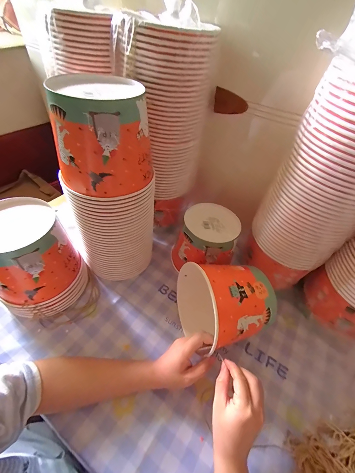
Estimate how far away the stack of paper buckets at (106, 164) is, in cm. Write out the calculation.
Edges: (92, 73), (116, 280)
Physical size ≈ 41.7 cm
Size in pixels = √((116 − 92)² + (280 − 73)²) = 208 px
Focal length ≈ 210 px
Depth = focal length × physical size ÷ size in pixels = 210 × 41.7 ÷ 208 = 42.1 cm
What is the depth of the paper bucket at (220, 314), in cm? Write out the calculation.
Edges: (177, 307), (276, 307)
Physical size ≈ 19.6 cm
Size in pixels = 276 − 177 = 99 px
Depth = focal length × physical size ÷ size in pixels = 210 × 19.6 ÷ 99 = 41.6 cm
